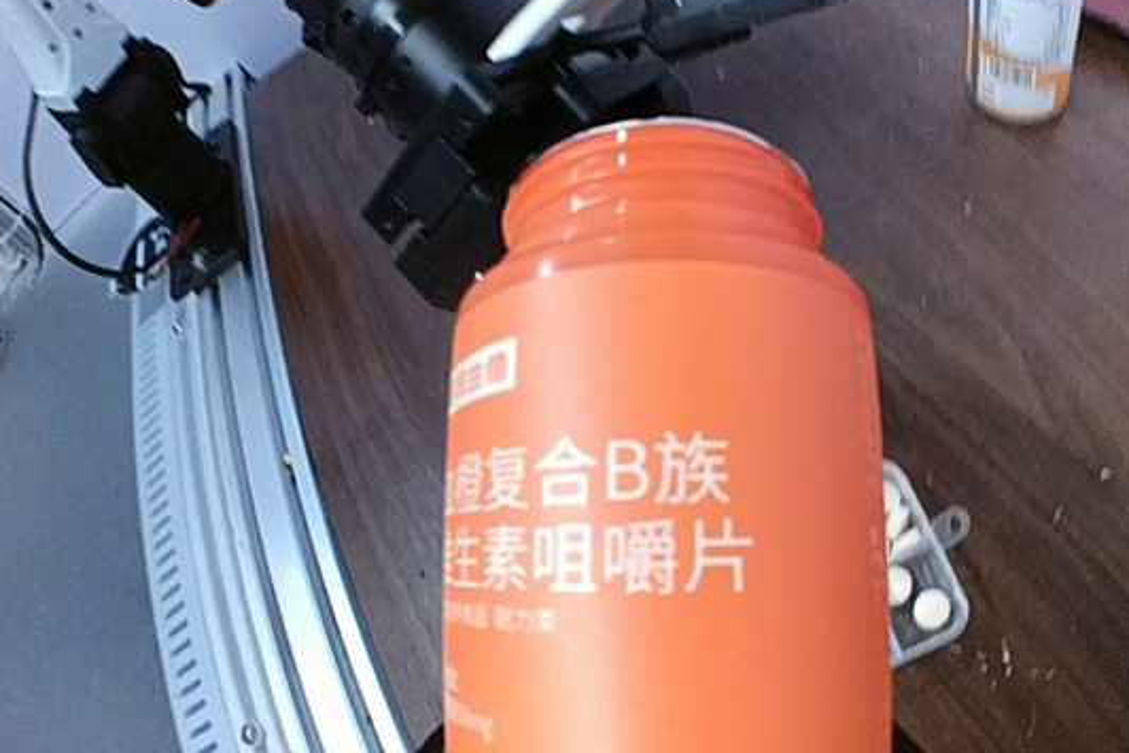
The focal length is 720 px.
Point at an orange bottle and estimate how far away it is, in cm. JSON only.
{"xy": [667, 675], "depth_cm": 5.6}
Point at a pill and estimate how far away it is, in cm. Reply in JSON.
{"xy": [930, 607], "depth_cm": 21.9}
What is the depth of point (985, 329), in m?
0.26
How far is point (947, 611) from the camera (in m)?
0.22
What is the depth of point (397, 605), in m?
0.28
